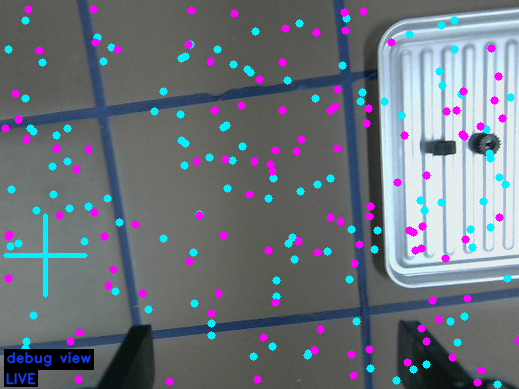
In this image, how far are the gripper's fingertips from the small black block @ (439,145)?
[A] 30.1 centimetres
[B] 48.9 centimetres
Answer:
[A] 30.1 centimetres
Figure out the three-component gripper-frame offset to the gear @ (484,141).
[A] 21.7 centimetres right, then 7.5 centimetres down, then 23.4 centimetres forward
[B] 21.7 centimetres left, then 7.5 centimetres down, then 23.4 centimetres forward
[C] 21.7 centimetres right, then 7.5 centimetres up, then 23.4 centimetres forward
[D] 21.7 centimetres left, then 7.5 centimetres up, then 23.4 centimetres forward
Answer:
[C] 21.7 centimetres right, then 7.5 centimetres up, then 23.4 centimetres forward
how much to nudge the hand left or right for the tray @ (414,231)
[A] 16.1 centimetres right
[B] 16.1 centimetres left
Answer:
[A] 16.1 centimetres right
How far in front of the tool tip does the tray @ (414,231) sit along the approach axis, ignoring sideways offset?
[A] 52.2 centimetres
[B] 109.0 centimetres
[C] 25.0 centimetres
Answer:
[C] 25.0 centimetres
